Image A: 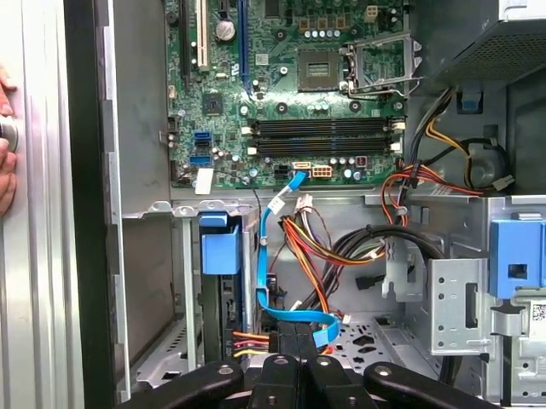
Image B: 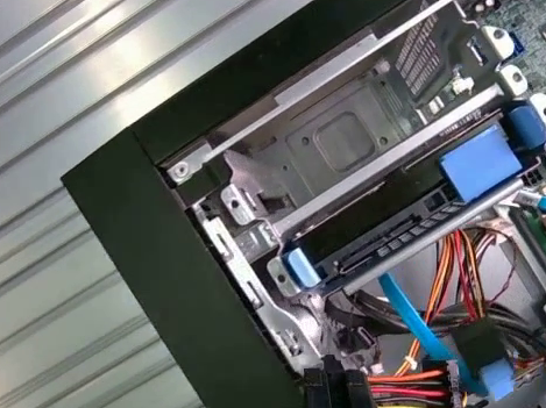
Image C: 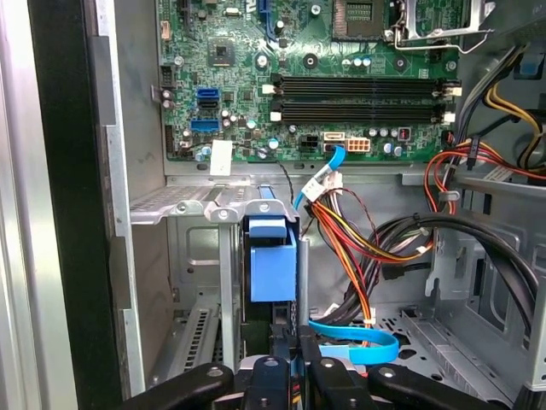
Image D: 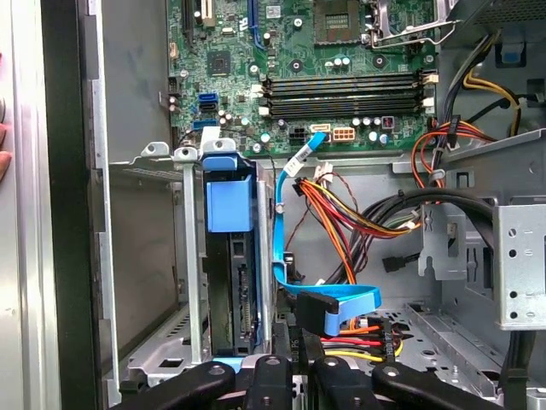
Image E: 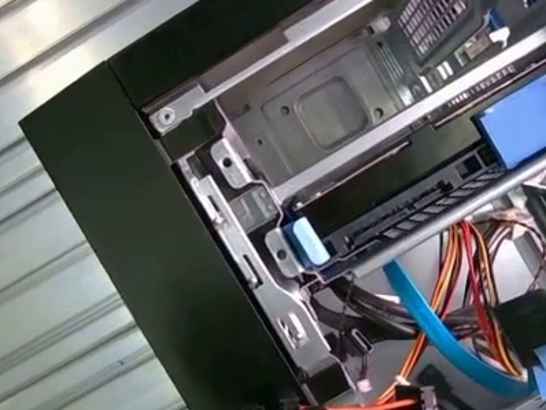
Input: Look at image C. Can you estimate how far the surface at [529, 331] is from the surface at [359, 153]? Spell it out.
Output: Seventeen centimetres
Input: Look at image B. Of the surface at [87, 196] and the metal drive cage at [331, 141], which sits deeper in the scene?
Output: The metal drive cage at [331, 141]
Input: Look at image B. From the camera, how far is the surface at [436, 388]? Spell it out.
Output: Seventeen centimetres
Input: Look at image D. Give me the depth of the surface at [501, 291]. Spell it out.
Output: Sixteen centimetres
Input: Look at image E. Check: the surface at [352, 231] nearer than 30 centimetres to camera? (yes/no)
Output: Yes
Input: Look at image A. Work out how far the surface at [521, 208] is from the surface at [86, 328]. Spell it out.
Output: Twenty-eight centimetres
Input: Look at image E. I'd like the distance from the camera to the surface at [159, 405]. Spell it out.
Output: Thirty-five centimetres
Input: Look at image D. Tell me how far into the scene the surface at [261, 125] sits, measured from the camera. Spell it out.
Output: Thirty-one centimetres
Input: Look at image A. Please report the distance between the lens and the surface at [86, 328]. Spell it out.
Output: Twenty-one centimetres
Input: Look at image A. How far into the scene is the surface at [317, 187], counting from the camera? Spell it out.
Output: Thirty-six centimetres
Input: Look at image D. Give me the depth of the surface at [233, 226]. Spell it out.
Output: Eighteen centimetres
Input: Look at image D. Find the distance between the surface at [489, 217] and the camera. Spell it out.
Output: Twenty-one centimetres
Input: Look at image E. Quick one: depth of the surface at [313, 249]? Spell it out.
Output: Eighteen centimetres
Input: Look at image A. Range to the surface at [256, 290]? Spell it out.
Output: Twenty-nine centimetres
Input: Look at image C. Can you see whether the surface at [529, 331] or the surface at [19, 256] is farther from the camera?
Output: The surface at [529, 331]
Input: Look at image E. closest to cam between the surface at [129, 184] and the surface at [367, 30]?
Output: The surface at [129, 184]
